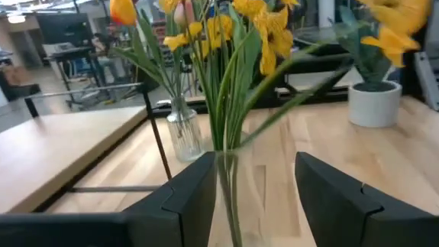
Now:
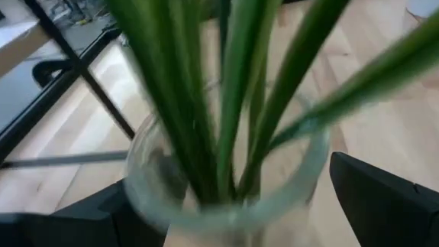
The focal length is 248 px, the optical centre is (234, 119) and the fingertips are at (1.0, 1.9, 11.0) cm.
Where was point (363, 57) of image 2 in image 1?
[315, 144]
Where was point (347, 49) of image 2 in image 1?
[307, 138]
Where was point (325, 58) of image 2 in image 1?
[293, 142]
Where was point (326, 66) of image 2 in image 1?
[293, 146]
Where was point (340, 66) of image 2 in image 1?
[301, 148]
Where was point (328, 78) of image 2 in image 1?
[292, 153]
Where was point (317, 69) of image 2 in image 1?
[286, 147]
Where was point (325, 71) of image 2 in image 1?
[291, 149]
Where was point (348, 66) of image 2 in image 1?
[306, 148]
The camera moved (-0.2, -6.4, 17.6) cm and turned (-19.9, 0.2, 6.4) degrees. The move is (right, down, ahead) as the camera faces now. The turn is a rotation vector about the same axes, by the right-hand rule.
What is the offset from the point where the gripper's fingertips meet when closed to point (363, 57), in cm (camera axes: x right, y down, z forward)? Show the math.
In image 1: (315, 144)
Lens distortion: small
With the camera's turn undone = (315, 144) rotated by (19.9, -0.2, -6.4) degrees = (314, 47)
Disparity in x = 314 - 363 = -49 px
Pixels from centre = 314 - 234 = 80 px
Depth = (focal length * move right - pixels from centre * move ahead) / disparity = (248 * (-0.2) - 80 * 17.6) / (-49) = (-49.6 - 1408) / (-49) = -1457.6 / (-49) = 29.7 cm
Right of the camera: about 15.6 cm
Down from the camera: about -7.5 cm
From the fingertips = (right, down, depth) - fingertips = (15.6, -7.5, 29.7) - (1.0, 1.9, 11.0) = (14.6, -9.4, 18.7) cm
Would the fingertips close on that exact spot? no
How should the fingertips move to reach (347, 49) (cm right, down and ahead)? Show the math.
In image 1: (307, 138)
Lens distortion: small
With the camera's turn undone = (307, 138) rotated by (19.9, -0.2, -6.4) degrees = (306, 42)
Disparity in x = 306 - 347 = -41 px
Pixels from centre = 306 - 234 = 72 px
Depth = (focal length * move right - pixels from centre * move ahead) / disparity = (248 * (-0.2) - 72 * 17.6) / (-41) = (-49.6 - 1267.2) / (-41) = -1316.8 / (-41) = 32.1 cm
Right of the camera: about 14.8 cm
Down from the camera: about -9.2 cm
From the fingertips = (right, down, depth) - fingertips = (14.8, -9.2, 32.1) - (1.0, 1.9, 11.0) = (13.8, -11.1, 21.1) cm
Would the fingertips close on that exact spot? no
